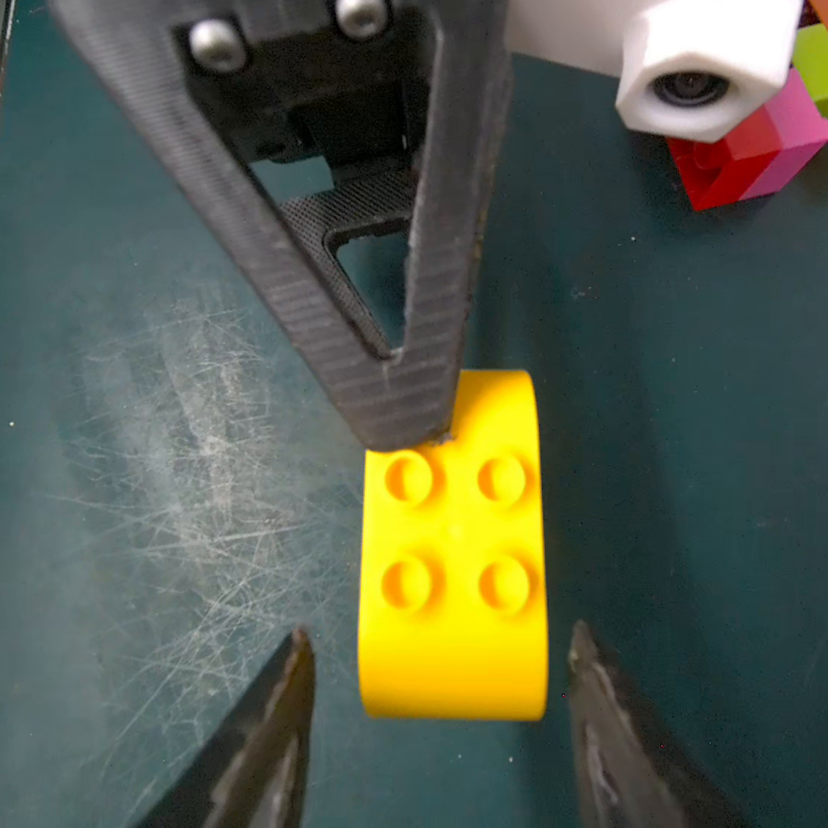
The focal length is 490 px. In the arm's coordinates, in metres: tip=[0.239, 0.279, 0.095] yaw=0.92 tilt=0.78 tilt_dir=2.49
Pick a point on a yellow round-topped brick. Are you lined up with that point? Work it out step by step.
Yellow round-topped brick: at (452, 550)
Where the gripper would land if lowered straight down: (428, 663)
Gap right in the picture ≈ 0.005 m
Gap up in the picture ≈ 0.019 m
Picture right, in the arm's axes = (cos(yaw), sin(yaw)) = (cos(0.92), sin(0.92)) = (0.606, 0.796)
Picture up, in the arm's axes = (-sin(yaw), cos(yaw)) = (-0.796, 0.606)
Move = gap right × picture right + gap up × picture up = 0.005 × (0.606, 0.796) + 0.019 × (-0.796, 0.606) = (-0.012, 0.015) m
Goal = tip + move = (0.239, 0.279) + (-0.012, 0.015) = (0.227, 0.294) m
Length of the move = √((-0.012)² + 0.015²) = 0.019 m
Lined up (within 0.02 m)? 0.019 < 0.02, so yes
